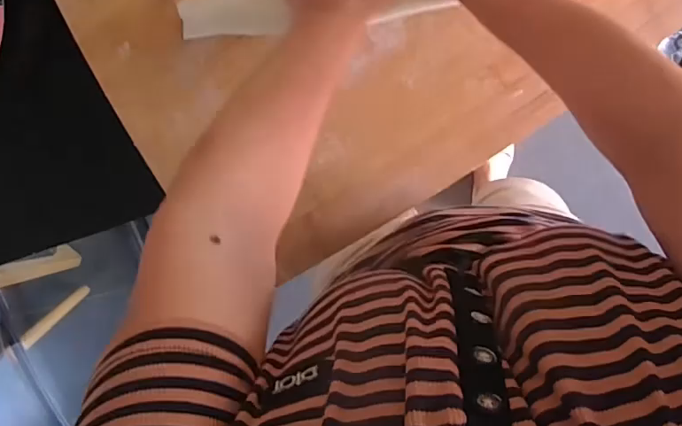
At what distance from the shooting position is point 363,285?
11.88 inches

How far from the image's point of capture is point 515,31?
13.05 inches

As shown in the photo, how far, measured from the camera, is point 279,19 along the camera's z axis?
40.6 centimetres

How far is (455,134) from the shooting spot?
0.460m

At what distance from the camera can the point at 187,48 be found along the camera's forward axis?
0.468 m

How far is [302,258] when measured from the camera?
51.4 centimetres

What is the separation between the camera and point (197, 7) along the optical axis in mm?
420

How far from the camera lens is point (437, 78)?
1.476 feet
